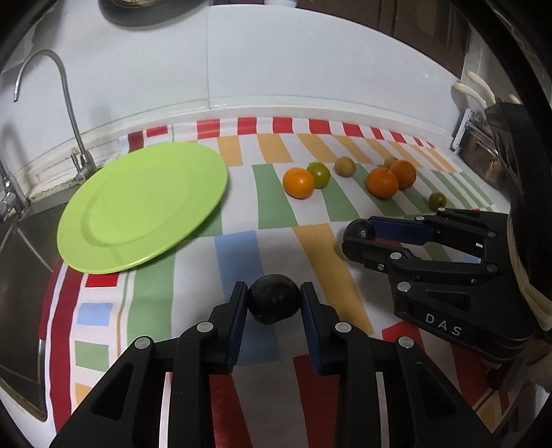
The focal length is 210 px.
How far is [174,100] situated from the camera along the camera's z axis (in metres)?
0.290

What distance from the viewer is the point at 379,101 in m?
0.365

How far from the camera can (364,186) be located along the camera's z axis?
249 millimetres

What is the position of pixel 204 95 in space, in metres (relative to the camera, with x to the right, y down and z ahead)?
(-0.121, -0.245, 0.301)

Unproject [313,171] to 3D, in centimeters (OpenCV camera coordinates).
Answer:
(4.4, -6.9, 22.2)

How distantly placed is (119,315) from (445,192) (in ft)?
1.525

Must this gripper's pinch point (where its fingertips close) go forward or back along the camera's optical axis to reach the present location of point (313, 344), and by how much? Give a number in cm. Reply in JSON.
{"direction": "back", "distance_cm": 5.3}

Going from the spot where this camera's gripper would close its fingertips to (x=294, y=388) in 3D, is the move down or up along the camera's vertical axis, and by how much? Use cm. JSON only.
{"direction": "down", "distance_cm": 5.9}

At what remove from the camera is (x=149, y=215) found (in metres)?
0.187

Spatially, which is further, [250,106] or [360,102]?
[360,102]

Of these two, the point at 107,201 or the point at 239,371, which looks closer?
the point at 239,371

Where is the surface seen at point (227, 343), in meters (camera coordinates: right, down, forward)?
(-0.018, 0.042, 0.072)

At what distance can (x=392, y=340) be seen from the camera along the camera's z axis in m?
0.123

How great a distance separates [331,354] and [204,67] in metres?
0.403

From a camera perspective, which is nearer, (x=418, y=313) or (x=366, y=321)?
(x=418, y=313)

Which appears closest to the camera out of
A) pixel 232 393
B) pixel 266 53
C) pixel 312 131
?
pixel 232 393

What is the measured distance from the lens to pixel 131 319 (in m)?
0.121

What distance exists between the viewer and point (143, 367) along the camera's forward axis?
52 mm

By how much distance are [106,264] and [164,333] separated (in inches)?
2.96

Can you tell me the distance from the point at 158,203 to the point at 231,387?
0.609ft

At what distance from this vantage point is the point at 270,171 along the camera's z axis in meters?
0.254

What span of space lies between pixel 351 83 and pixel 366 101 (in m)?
0.059

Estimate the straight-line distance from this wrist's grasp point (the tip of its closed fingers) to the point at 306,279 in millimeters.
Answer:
36

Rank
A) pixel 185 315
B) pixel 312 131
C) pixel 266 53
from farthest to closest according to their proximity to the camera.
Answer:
pixel 312 131 → pixel 266 53 → pixel 185 315

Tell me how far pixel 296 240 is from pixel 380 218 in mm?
74

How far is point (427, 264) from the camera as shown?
94 millimetres

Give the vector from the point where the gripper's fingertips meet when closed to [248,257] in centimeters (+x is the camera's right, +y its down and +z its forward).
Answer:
(-1.9, -1.6, 3.7)
